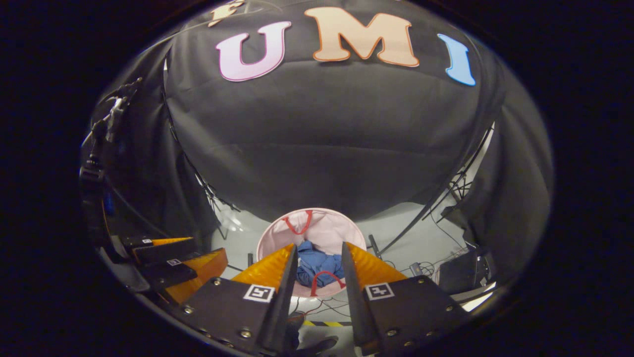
How far is the spot at (387, 95) from the spot at (193, 158)? Answer in centimetres. A rough figure will do.
Answer:
95 centimeters
When you look at this picture and think about how far things are from the camera, which would you say is nearer, the spot at (193, 158) or the spot at (423, 248)?
Answer:
The spot at (193, 158)
What distance separates the spot at (220, 147) from the camera? Answer in centimetres. A rough figure will do.
Answer:
60 centimeters
Calculate the distance from the spot at (220, 147) to the spot at (406, 127). Answer in centimetres. A rough figure will do.
Answer:
77 centimeters
